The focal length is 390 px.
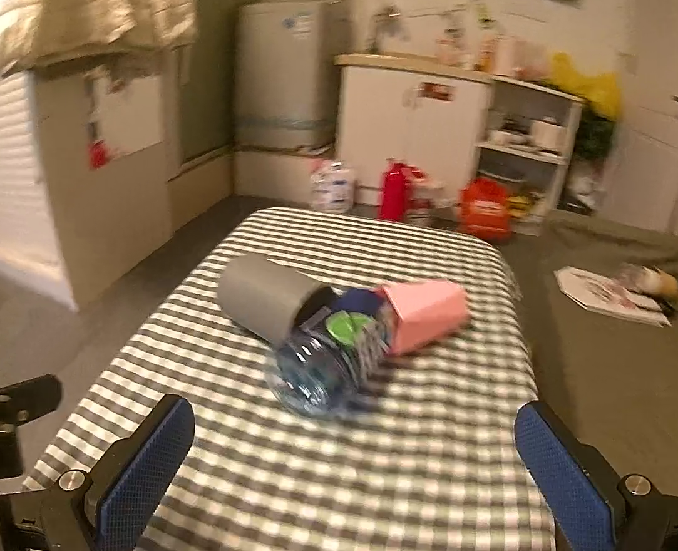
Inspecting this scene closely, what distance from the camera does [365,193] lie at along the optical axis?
2.040m

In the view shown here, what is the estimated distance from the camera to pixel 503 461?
0.254 m

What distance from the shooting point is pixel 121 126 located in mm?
1168

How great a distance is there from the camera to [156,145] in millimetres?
1392

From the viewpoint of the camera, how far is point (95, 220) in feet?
3.791

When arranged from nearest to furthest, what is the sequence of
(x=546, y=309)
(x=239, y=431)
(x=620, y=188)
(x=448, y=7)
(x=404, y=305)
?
(x=239, y=431), (x=404, y=305), (x=546, y=309), (x=620, y=188), (x=448, y=7)

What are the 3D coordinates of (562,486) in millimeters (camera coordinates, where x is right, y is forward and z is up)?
(53, 71, -50)

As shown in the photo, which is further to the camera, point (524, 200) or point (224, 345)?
point (524, 200)

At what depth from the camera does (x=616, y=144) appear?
164.5 cm

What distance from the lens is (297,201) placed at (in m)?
2.053

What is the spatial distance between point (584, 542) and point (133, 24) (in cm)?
117.1

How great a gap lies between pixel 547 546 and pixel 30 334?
1456 mm

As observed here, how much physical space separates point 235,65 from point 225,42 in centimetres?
14.1

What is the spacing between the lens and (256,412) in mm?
293

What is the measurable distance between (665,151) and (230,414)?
1.818 meters

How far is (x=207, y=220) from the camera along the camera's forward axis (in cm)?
180.9

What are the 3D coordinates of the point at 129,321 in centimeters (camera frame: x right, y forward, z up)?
(-68.7, 112.9, -14.5)

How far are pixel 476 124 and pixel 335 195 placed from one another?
798 mm

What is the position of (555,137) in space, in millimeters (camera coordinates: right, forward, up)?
(1137, 1724, 745)

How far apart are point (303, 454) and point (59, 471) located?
0.200 m

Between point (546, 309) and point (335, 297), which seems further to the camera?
point (546, 309)

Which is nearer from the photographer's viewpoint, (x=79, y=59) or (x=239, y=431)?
(x=239, y=431)

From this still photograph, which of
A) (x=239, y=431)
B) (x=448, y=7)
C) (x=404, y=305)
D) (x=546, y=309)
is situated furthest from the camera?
(x=448, y=7)
